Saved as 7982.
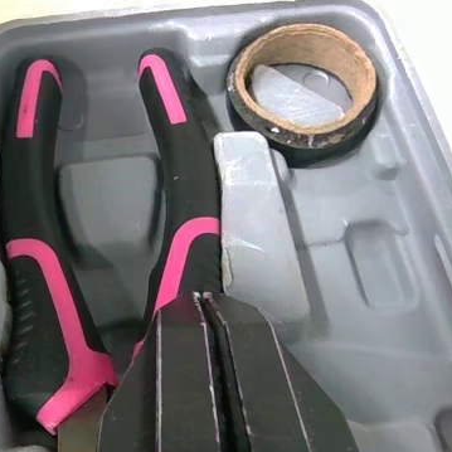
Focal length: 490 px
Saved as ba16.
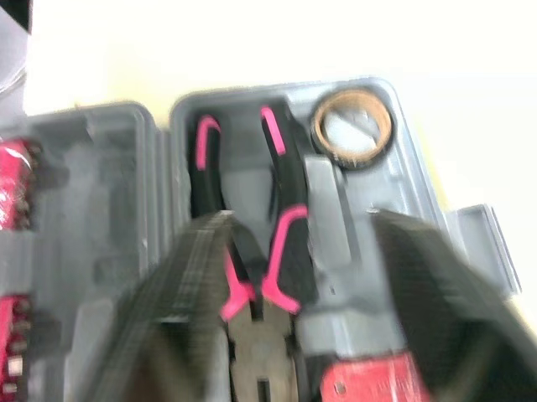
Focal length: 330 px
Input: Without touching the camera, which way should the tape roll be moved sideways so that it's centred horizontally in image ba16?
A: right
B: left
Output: B
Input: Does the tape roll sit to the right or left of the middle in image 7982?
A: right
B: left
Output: A
